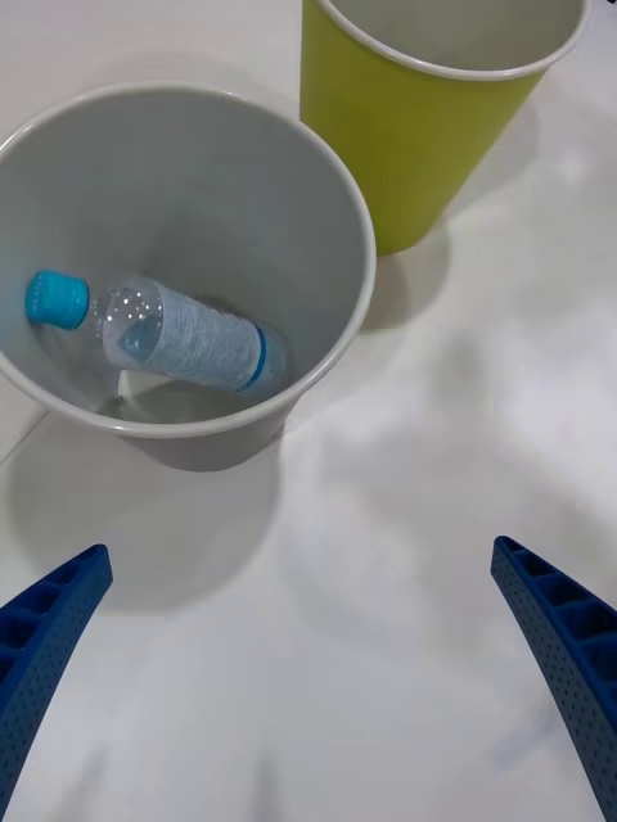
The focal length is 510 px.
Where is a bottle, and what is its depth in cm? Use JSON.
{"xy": [256, 361], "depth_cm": 36.4}
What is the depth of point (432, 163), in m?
0.405
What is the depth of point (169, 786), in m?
0.369
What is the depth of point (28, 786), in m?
0.359
